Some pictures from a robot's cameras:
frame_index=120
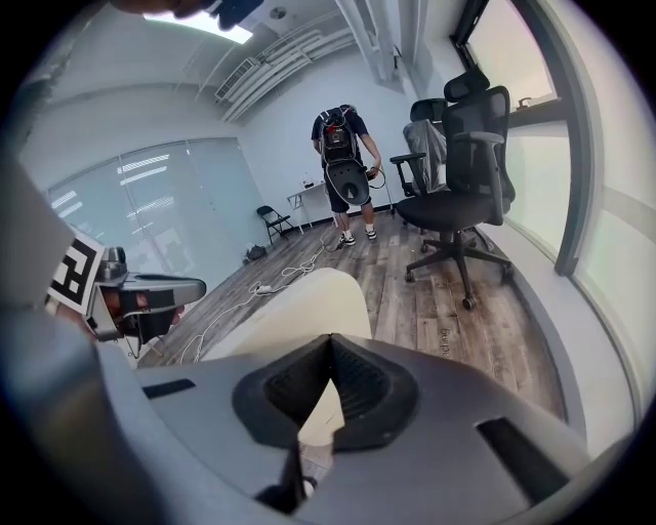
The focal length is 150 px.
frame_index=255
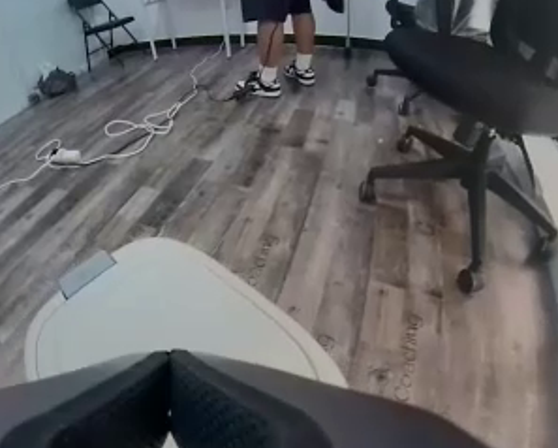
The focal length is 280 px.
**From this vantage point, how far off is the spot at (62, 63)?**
1.89 metres.

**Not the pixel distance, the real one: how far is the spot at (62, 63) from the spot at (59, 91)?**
0.48 metres.

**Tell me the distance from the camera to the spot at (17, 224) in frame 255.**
0.78 metres.

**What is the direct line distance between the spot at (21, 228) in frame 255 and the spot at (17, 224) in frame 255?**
0.05 metres.

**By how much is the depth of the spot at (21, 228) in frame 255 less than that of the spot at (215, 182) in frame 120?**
1.41 metres.

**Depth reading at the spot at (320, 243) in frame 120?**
2.14 metres.

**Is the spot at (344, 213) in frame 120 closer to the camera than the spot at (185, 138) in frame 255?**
No.

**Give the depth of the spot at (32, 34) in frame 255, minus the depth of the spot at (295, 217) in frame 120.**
-1.71 metres.

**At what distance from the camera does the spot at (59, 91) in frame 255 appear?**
1.73 metres.

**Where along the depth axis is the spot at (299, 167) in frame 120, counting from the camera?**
2.59 metres.

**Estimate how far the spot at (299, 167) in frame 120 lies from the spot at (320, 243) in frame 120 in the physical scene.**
1.62 metres.

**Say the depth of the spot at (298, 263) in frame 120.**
1.81 metres.

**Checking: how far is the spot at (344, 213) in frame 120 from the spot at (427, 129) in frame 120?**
1.09 metres.

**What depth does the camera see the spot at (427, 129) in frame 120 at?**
0.83 metres.

